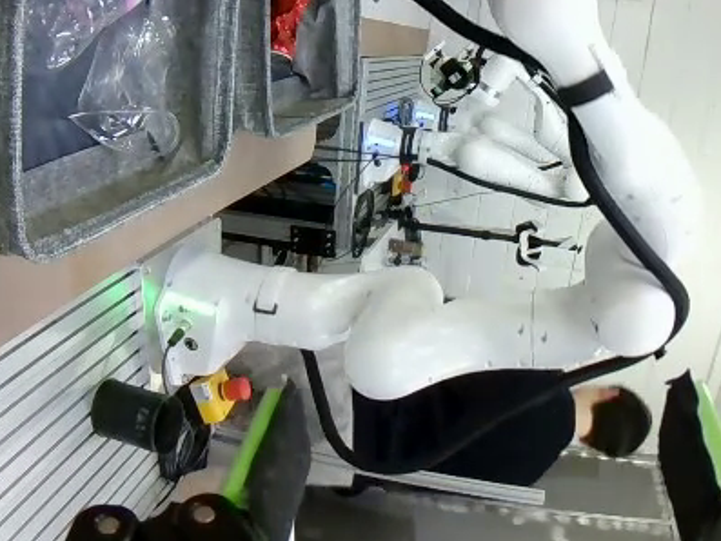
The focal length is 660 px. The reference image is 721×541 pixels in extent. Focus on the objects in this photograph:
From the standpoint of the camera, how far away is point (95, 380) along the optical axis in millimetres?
810

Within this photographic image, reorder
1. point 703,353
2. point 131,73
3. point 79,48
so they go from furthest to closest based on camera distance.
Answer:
point 703,353
point 131,73
point 79,48

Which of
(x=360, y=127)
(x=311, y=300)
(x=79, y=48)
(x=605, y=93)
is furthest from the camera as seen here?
(x=360, y=127)

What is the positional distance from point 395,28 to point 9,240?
2.05m

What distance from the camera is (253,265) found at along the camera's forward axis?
95.2cm

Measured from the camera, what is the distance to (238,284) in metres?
0.93

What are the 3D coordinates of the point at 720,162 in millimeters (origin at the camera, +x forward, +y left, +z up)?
(3263, -1996, 589)

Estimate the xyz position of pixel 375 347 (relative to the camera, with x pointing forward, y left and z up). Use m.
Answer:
(0.841, -0.018, -0.099)

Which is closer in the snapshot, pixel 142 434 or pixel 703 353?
pixel 142 434

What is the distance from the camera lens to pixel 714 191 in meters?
3.32

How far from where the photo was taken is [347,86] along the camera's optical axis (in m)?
0.90

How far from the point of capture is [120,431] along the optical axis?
81.5cm

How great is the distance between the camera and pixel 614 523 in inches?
138.14

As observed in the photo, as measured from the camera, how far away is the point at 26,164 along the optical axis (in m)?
0.43

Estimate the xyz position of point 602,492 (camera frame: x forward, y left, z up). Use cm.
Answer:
(382.2, -148.5, -143.4)

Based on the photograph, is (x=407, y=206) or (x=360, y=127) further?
(x=407, y=206)

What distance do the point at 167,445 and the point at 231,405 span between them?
0.22 m

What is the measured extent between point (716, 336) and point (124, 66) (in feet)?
12.87

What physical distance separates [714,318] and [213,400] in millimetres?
3428

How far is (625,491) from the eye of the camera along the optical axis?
386.3 cm

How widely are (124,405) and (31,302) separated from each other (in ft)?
1.26

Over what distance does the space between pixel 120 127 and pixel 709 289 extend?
3.74 metres

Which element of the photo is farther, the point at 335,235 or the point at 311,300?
the point at 335,235
